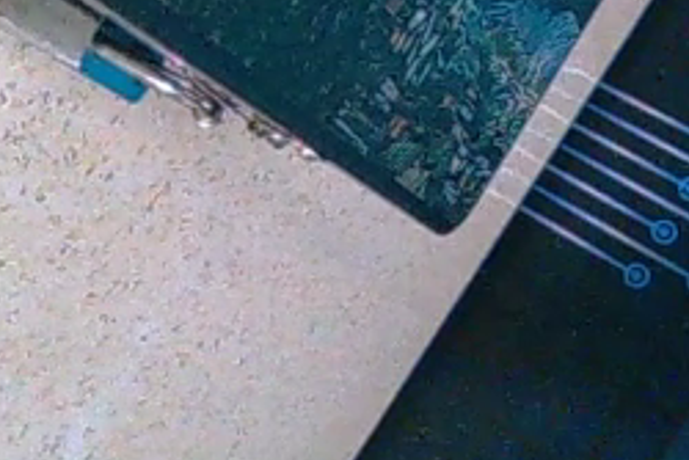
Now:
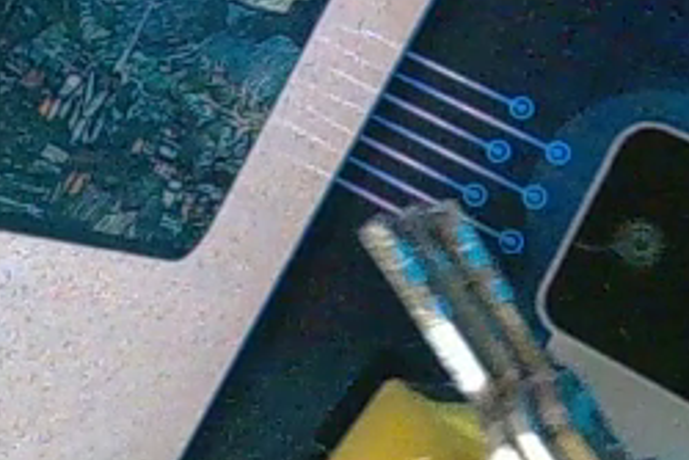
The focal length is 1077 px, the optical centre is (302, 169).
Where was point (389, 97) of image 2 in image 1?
[580, 128]
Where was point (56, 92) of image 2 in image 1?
[406, 23]
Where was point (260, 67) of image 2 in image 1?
[549, 42]
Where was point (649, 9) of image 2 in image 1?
out of view
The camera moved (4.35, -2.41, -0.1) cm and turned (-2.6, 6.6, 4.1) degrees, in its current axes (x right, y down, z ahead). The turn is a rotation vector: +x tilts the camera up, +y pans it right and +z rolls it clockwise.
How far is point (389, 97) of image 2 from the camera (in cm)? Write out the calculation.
Match in image 1: (580, 128)
Lens distortion: small
With the camera's turn undone = (580, 128) rotated by (2.6, -6.6, -4.1) degrees = (446, 65)
Parallax in x = 446 − 389 = 57 px
Pixels from centre = 446 − 302 = 144 px
Depth = (focal length × move right − pixels from centre × move ahead) ÷ parallax = (1077 × 4.35 − 144 × (-0.1)) ÷ 57 = (4684.95 − (-14.4)) ÷ 57 = 4699.35 ÷ 57 = 82.4 cm
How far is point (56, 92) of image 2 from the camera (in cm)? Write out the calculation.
Match in image 1: (406, 23)
Lens distortion: small
With the camera's turn undone = (406, 23) rotated by (2.6, -6.6, -4.1) degrees = (270, -29)
Parallax in x = 270 − 56 = 214 px
Pixels from centre = 270 − 302 = -32 px
Depth = (focal length × move right − pixels from centre × move ahead) ÷ parallax = (1077 × 4.35 − (-32) × (-0.1)) ÷ 214 = (4684.95 − 3.2) ÷ 214 = 4681.75 ÷ 214 = 21.9 cm
